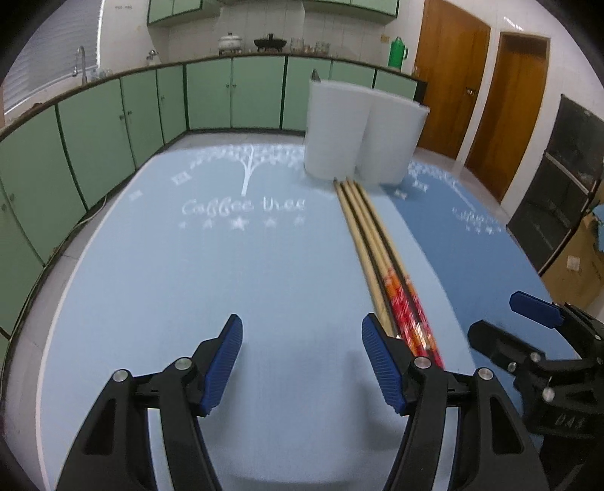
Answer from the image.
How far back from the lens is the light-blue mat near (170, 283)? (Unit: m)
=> 0.154 m
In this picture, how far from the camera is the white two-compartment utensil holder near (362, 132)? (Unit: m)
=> 0.236 m
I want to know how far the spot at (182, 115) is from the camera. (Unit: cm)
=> 165.1 cm
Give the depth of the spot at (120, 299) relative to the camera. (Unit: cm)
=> 13.7 cm
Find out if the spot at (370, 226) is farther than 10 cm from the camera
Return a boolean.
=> true
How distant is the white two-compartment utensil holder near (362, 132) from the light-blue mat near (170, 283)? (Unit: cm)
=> 25.1 cm
